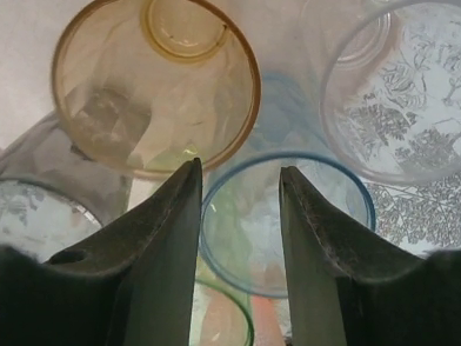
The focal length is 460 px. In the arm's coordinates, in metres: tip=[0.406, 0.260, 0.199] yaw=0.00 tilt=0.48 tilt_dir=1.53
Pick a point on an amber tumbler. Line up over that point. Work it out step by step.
Amber tumbler: pixel (145, 47)
Where the gripper would land: (238, 39)
Offset right in the picture ≈ -0.063 m
Offset up in the picture ≈ -0.002 m
Picture right, in the arm's axes = (cos(yaw), sin(yaw)) = (cos(0.00), sin(0.00)) = (1.000, 0.000)
Picture up, in the arm's axes = (-sin(yaw), cos(yaw)) = (0.000, 1.000)
Move = offset right · picture right + offset up · picture up = -0.063 · (1.000, 0.000) + (-0.002) · (0.000, 1.000) = (-0.063, -0.002) m
Target = tip + move = (0.406, 0.260) + (-0.063, -0.002) = (0.343, 0.258) m
Length of the move = √((-0.063)² + (-0.002)²) = 0.063 m
Lined up before the move (within 0.02 m)? 0.063 ≥ 0.02, so no
